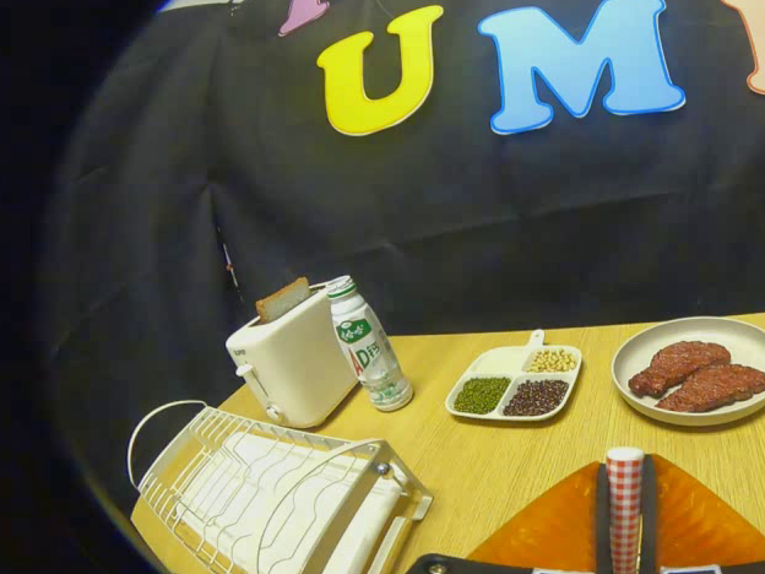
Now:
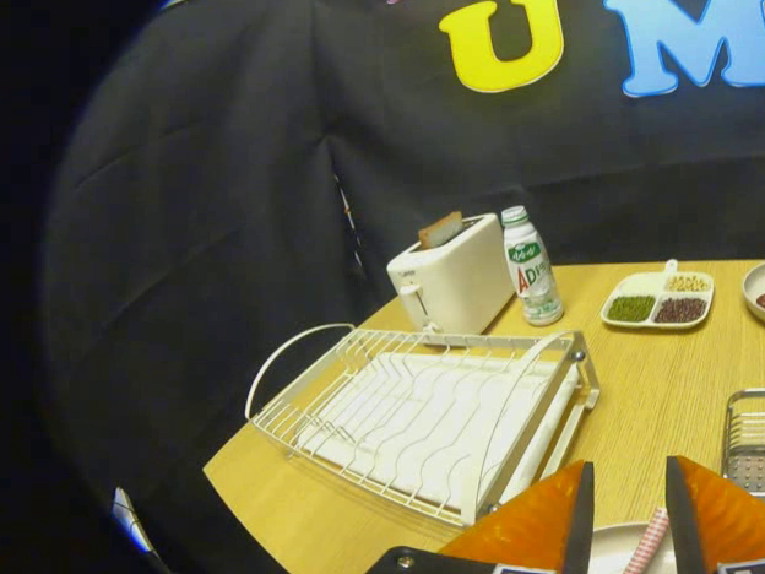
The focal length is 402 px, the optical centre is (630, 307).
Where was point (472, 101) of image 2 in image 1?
[342, 145]
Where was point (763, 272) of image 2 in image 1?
[642, 343]
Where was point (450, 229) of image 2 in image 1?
[291, 300]
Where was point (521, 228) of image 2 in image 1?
[348, 302]
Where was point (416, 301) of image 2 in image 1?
[255, 381]
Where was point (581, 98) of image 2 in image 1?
[452, 138]
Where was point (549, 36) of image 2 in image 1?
[420, 68]
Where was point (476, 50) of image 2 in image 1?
[347, 88]
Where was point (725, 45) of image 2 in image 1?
[608, 68]
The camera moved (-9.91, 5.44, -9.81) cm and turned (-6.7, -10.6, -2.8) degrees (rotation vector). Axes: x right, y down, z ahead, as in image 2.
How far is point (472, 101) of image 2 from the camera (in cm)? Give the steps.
Same point in image 1: (342, 145)
Lens distortion: too large to triangulate
Depth by eye ≈ 72.5 cm
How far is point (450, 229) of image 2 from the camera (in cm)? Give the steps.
Same point in image 1: (291, 300)
Lens distortion: too large to triangulate
Depth by eye ≈ 59.9 cm
